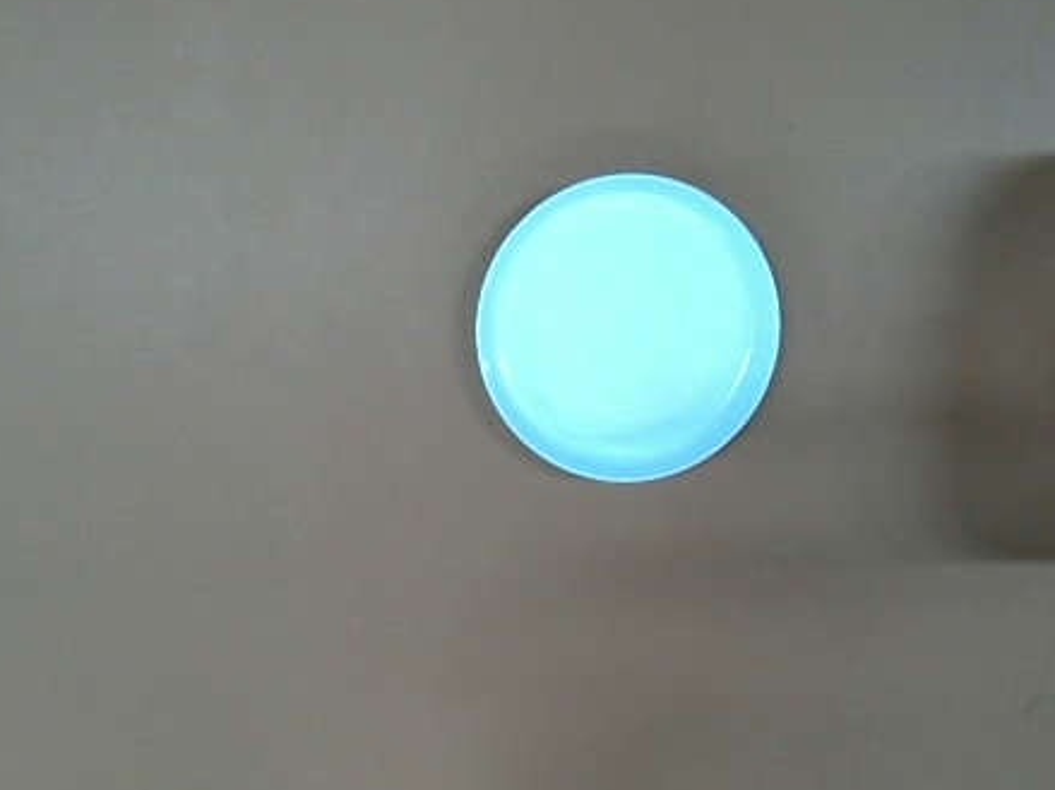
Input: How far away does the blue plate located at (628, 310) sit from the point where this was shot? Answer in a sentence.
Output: Along the camera's viewing axis, the blue plate located at (628, 310) is 22.9in out.
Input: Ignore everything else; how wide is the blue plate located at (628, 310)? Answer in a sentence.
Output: To fit around the blue plate located at (628, 310), the fingers should spread 7.3in.
